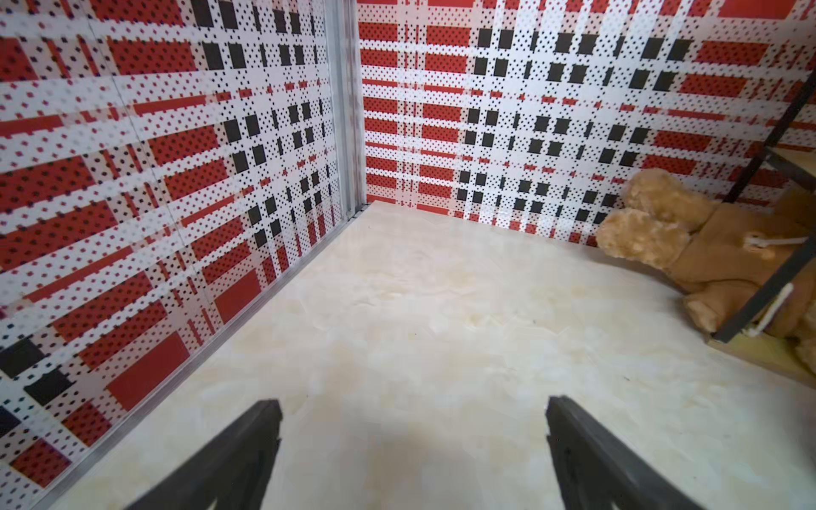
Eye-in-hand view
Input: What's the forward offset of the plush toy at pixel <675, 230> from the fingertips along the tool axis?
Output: Approximately 28.3 cm.
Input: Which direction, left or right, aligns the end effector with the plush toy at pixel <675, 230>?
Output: Right.
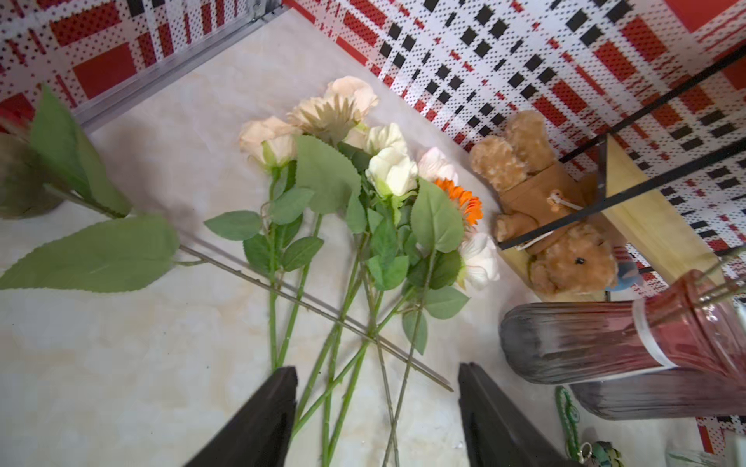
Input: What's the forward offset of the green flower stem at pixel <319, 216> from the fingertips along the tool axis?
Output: Approximately 23.8 cm.
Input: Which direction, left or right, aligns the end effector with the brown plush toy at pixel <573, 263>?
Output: Right.
